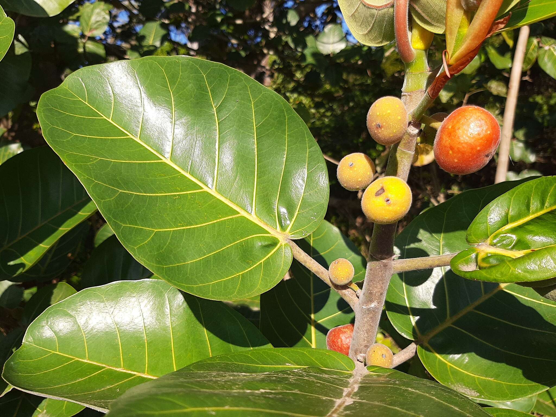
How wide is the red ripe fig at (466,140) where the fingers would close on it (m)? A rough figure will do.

0.02 m

